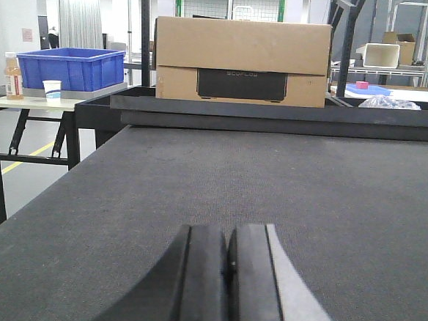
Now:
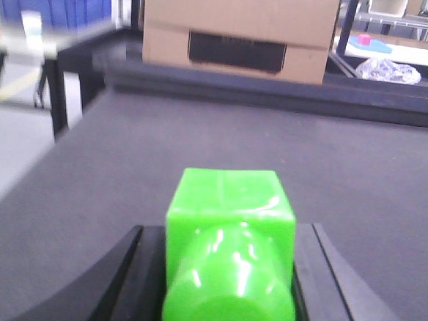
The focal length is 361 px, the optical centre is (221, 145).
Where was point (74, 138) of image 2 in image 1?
[95, 159]
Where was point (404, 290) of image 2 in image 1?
[424, 255]
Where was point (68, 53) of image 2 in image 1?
[85, 104]
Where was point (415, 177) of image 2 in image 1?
[423, 176]
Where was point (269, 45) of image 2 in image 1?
[270, 75]
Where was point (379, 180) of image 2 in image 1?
[389, 179]
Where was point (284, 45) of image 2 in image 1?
[285, 74]
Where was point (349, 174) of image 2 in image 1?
[358, 176]
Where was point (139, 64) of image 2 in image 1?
[153, 99]
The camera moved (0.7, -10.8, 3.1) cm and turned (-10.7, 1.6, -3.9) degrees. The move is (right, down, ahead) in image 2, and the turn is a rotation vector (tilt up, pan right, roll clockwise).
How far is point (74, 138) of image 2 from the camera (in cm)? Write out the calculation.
In image 1: (95, 159)
Lens distortion: small
Corrected for the turn = (95, 159) rotated by (10.7, -1.6, 3.9) degrees = (84, 82)
Disparity in y = 82 − 138 = -56 px
Pixels from centre = 82 − 145 = -63 px
Depth = (focal length × move down − pixels from centre × move ahead) ÷ disparity = (361 × (-10.8) − (-63) × 3.1) ÷ (-56) = (-3898.8 − (-195.3)) ÷ (-56) = -3703.5 ÷ (-56) = 66.1 cm
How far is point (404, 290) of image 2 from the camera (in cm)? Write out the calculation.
In image 1: (424, 255)
Lens distortion: small
Corrected for the turn = (424, 255) rotated by (10.7, -1.6, 3.9) degrees = (398, 196)
Disparity in y = 196 − 290 = -94 px
Pixels from centre = 196 − 145 = 51 px
Depth = (focal length × move down − pixels from centre × move ahead) ÷ disparity = (361 × (-10.8) − 51 × 3.1) ÷ (-94) = (-3898.8 − 158.1) ÷ (-94) = -4056.9 ÷ (-94) = 43.2 cm
